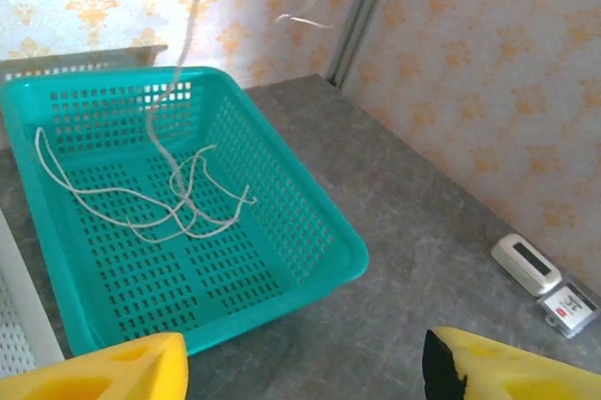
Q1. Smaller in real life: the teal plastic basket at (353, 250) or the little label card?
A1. the little label card

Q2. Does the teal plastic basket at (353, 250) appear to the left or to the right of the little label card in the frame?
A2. left

